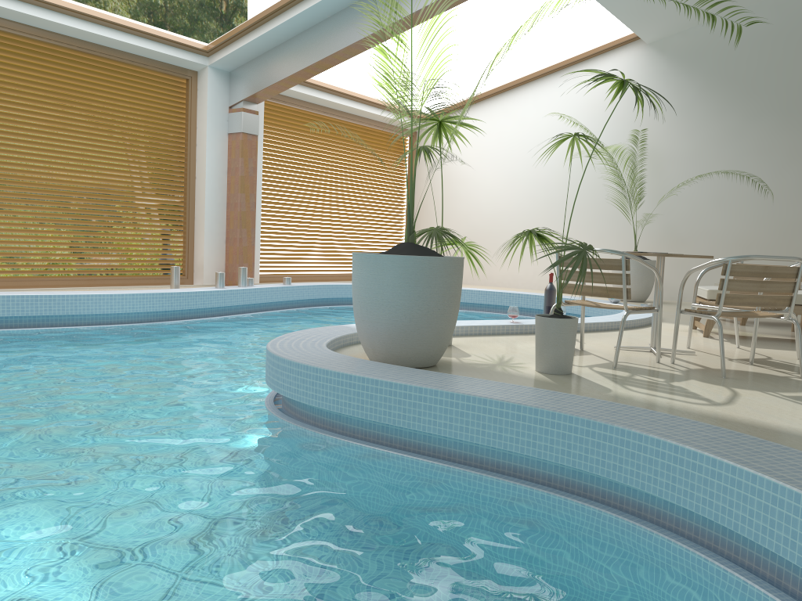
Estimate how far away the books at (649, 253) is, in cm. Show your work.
Opposite edges: (626, 252), (667, 252)
Real size ≈ 29.8 cm
Apparent size = 667 - 626 = 41 px
Focal length ≈ 690 px
Distance = focal length * real size / apparent size = 690 * 29.8 / 41 = 501.5 cm
